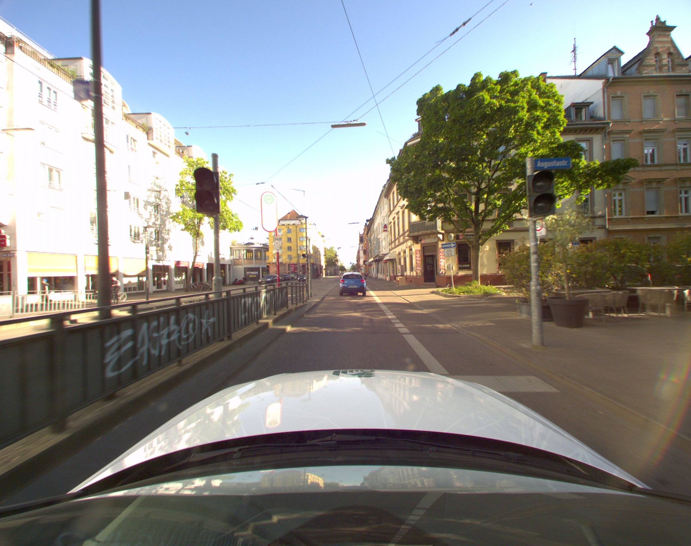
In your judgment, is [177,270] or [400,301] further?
[177,270]

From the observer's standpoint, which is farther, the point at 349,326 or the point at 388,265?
the point at 388,265

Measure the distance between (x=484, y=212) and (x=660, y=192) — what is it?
56.0ft

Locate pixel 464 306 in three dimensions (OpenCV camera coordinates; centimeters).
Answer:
(465, 142, 1054)

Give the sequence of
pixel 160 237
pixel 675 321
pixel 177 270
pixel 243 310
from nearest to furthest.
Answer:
1. pixel 243 310
2. pixel 675 321
3. pixel 160 237
4. pixel 177 270

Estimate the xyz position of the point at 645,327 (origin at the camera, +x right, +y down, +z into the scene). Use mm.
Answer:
(6480, 1224, 5687)

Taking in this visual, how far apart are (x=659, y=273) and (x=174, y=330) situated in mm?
13308

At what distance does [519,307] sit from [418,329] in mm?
3555

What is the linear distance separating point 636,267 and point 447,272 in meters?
11.8

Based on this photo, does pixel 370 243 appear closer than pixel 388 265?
No

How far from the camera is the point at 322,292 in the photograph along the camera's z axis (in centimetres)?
1932

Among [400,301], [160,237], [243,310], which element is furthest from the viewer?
[160,237]

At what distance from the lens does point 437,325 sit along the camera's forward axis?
7376mm

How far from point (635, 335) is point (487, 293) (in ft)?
28.8

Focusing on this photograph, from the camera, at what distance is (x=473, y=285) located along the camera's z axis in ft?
50.4

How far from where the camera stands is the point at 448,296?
14.2 meters

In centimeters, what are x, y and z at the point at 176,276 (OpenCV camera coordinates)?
(-2314, 62, 3445)

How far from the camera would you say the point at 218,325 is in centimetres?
463

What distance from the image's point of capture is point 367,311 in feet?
33.9

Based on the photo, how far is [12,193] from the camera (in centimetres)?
1580

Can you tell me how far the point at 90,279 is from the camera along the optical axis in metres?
23.0

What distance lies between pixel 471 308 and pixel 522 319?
8.53ft

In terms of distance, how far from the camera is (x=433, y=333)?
644 centimetres
